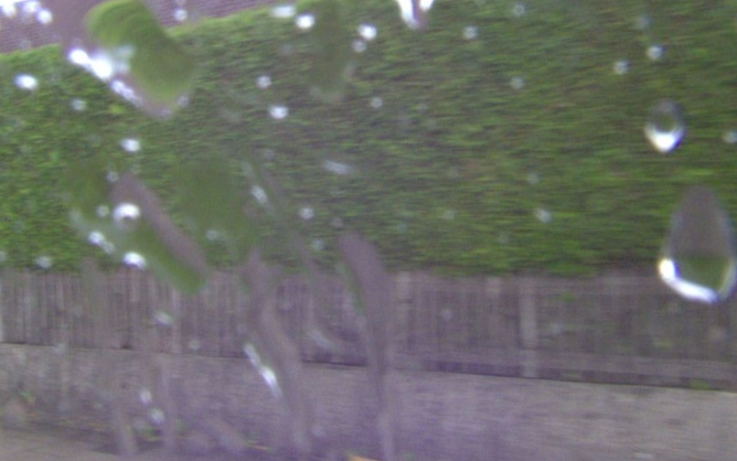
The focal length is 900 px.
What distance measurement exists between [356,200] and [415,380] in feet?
3.39

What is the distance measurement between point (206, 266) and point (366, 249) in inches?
48.0

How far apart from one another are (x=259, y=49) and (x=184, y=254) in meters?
1.35

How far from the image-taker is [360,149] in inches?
202

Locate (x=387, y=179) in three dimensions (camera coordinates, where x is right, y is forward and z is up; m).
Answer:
(0.10, 5.05, 0.27)

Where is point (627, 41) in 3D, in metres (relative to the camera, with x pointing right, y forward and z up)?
(1.24, 4.38, 0.87)

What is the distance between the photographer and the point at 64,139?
6335 millimetres

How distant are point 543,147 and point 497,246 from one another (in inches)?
21.8

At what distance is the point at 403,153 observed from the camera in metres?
4.97

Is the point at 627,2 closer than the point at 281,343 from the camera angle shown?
Yes

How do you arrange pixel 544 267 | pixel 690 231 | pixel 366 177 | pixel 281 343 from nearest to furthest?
pixel 690 231 < pixel 544 267 < pixel 366 177 < pixel 281 343

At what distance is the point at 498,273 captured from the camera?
4761 millimetres

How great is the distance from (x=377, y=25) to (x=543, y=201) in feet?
4.47

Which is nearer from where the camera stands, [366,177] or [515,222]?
[515,222]

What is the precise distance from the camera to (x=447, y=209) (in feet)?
15.9

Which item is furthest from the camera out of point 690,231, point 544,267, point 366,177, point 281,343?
point 281,343

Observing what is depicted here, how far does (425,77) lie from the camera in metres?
4.93

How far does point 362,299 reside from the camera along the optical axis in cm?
522

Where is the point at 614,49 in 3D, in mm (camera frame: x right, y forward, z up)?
(1186, 4419, 842)

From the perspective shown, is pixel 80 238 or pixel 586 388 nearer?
pixel 586 388

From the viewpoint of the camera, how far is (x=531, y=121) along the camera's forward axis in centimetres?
461

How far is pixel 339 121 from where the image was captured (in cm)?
518

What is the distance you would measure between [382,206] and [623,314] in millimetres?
1421
